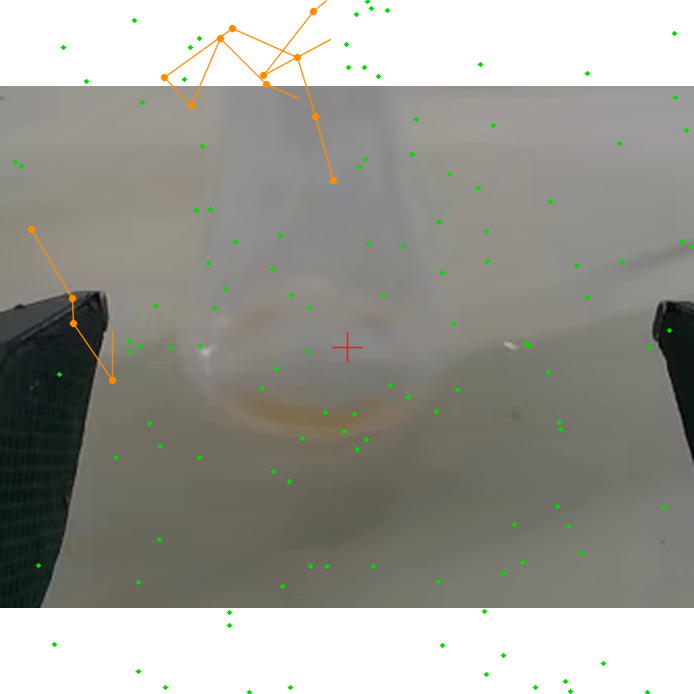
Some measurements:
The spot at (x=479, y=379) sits 25.1 cm from the camera.
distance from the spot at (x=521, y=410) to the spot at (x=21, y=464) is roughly 18.4 cm
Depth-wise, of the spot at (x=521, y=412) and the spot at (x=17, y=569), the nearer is the spot at (x=17, y=569).
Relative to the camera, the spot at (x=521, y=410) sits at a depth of 24.0 cm.
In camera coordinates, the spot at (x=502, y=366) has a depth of 25.7 cm.
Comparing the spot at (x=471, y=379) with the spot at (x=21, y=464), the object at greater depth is the spot at (x=471, y=379).
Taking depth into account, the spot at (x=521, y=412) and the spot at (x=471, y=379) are 1.9 cm apart.
